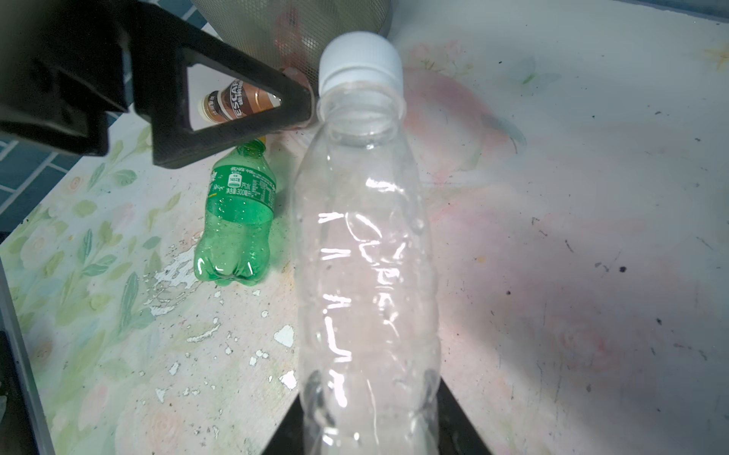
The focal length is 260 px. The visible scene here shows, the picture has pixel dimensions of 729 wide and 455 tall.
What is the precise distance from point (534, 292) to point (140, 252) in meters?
0.439

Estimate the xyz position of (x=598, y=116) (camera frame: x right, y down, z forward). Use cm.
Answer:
(20.8, -10.5, 23.6)

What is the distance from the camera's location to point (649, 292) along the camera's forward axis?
18.7 cm

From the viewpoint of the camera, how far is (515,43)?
0.281 meters

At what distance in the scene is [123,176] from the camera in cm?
38.0

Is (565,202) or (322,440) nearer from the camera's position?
(322,440)

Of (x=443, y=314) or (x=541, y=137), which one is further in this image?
(x=541, y=137)

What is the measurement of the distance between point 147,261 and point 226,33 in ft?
0.872

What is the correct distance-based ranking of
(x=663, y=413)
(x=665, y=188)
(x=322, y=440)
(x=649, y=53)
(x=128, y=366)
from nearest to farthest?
(x=322, y=440) → (x=663, y=413) → (x=665, y=188) → (x=649, y=53) → (x=128, y=366)

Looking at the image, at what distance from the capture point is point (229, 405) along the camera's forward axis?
23.6 centimetres

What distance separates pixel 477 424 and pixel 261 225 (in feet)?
0.781

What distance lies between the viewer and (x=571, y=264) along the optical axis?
20.4 centimetres

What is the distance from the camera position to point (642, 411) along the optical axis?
0.551 feet

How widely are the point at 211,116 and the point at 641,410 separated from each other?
490 millimetres

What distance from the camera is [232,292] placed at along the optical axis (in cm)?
27.2

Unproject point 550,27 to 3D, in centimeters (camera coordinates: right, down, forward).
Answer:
(19.3, -21.4, 27.7)

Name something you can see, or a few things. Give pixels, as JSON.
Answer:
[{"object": "white-capped clear bottle", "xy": [366, 256]}]

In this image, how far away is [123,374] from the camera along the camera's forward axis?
0.275 meters
